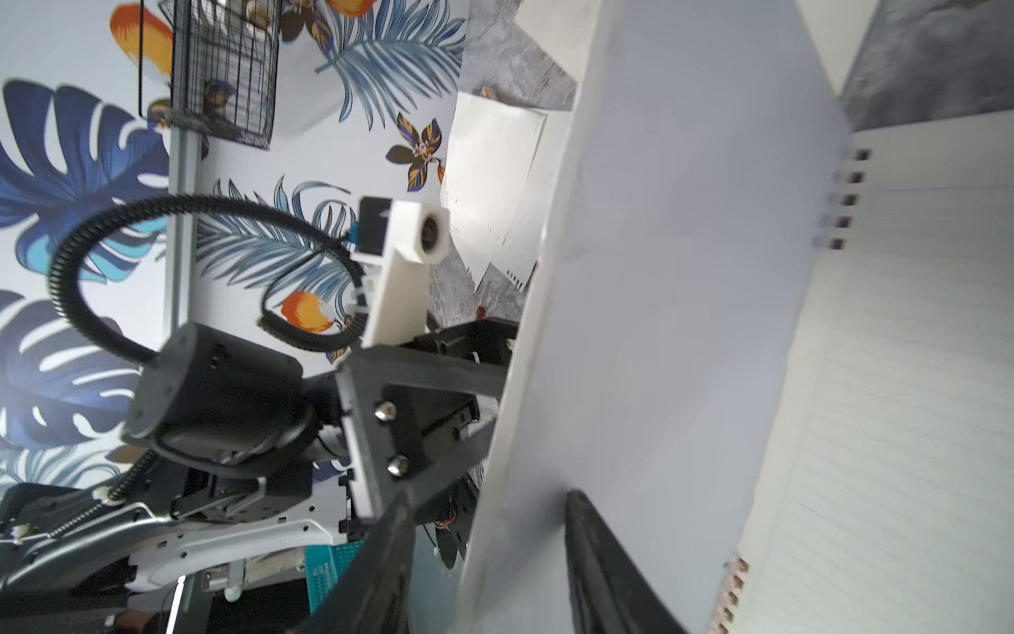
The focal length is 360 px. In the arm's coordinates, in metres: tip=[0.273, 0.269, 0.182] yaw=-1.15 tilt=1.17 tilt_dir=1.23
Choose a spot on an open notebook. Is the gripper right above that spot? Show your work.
Open notebook: at (878, 439)
Spot straight below the gripper: (791, 462)
Gap right in the image ≈ 0.033 m
Gap up in the image ≈ 0.014 m
Image right, in the arm's axes = (cos(yaw), sin(yaw)) = (cos(-1.15), sin(-1.15)) = (0.408, -0.913)
Image up, in the arm's axes = (-sin(yaw), cos(yaw)) = (0.913, 0.408)
Move = gap right * image right + gap up * image up = 0.033 * (0.408, -0.913) + 0.014 * (0.913, 0.408) = (0.026, -0.024) m
Goal = tip + move = (0.273, 0.269) + (0.026, -0.024) = (0.299, 0.245) m
Length of the move = sqrt(0.026^2 + (-0.024)^2) = 0.035 m
Lined up (within 0.02 m)? 0.035 >= 0.02, so no
